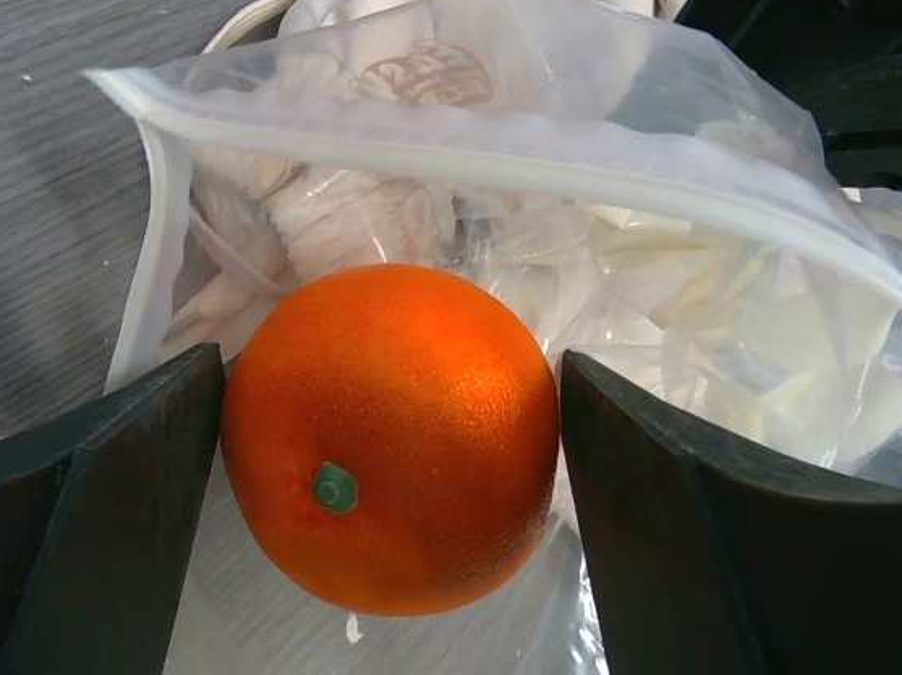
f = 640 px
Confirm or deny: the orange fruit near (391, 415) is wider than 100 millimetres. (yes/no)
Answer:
No.
